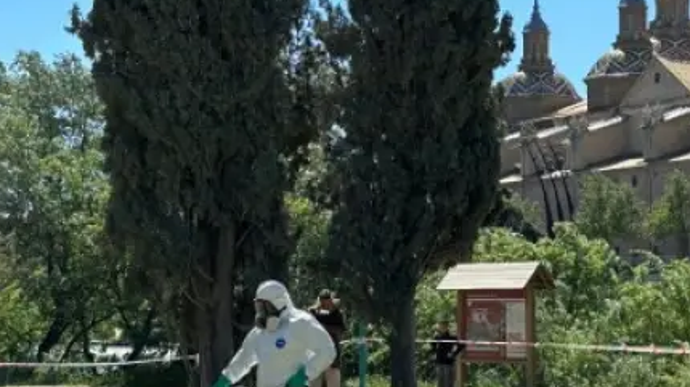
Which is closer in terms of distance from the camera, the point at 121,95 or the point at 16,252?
the point at 121,95

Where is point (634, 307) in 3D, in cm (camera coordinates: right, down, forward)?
(503, 199, 3077)

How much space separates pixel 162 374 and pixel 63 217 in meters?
10.3

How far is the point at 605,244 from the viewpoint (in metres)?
39.0

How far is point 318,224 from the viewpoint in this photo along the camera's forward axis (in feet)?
112

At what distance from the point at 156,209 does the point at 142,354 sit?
76.2ft

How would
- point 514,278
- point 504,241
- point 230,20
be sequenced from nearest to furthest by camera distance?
point 230,20 → point 514,278 → point 504,241

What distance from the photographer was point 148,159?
18845mm

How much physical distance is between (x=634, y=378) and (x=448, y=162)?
9.59 metres

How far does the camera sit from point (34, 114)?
5392 cm

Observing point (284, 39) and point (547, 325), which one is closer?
point (284, 39)

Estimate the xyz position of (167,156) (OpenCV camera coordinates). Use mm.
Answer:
(-1827, -387, 18651)

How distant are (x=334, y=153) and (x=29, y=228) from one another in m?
25.9

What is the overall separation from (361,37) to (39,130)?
110 ft

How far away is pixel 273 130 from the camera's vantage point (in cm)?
1890

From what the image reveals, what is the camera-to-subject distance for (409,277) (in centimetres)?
1919

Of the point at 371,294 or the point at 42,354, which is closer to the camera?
the point at 371,294

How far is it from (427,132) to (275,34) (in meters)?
1.92

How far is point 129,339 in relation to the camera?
4717cm

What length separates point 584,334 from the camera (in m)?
30.4

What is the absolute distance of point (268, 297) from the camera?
13.0 m

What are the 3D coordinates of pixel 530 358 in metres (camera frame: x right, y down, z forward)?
(2.80, 2.50, 26.93)

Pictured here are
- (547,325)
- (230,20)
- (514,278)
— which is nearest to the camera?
(230,20)
